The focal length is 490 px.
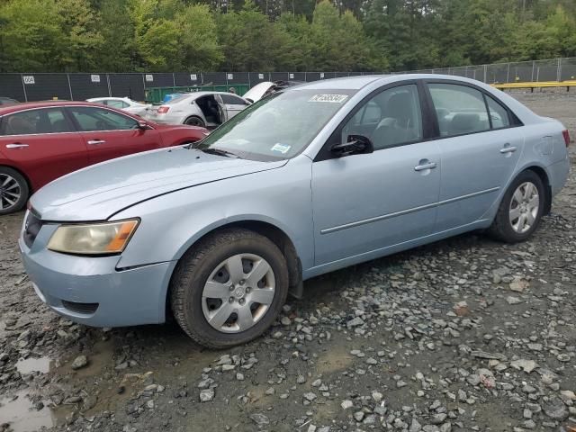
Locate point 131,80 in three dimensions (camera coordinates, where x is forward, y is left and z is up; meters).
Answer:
(30.27, 9.70, 8.41)

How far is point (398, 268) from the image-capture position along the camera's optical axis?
408 cm

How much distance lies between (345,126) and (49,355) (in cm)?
244

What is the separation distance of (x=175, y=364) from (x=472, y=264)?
2.63 metres

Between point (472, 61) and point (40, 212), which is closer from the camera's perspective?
point (40, 212)

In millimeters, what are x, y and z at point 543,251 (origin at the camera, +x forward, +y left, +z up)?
(4402, -2305, -321)

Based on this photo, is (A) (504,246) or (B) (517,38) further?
(B) (517,38)

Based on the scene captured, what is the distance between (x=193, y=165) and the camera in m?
3.29

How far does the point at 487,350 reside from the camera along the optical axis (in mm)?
2920

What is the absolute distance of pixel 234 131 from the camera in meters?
4.00

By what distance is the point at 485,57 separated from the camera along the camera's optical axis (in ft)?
239

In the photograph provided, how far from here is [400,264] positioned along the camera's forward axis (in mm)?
4168

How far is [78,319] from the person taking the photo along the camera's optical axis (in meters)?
2.73

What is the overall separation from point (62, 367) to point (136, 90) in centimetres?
3006

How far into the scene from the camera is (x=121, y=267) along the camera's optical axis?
262cm

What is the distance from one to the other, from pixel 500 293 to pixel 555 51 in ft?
242

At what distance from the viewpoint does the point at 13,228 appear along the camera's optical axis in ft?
19.6

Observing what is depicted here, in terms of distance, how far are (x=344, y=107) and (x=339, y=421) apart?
209 centimetres

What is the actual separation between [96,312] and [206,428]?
0.89m

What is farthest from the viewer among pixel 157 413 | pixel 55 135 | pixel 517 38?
pixel 517 38

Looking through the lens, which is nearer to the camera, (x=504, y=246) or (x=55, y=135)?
(x=504, y=246)

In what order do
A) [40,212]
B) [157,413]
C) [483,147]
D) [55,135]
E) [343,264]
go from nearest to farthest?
[157,413]
[40,212]
[343,264]
[483,147]
[55,135]

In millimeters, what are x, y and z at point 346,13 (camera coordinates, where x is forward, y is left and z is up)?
(71625, -8533, 29700)
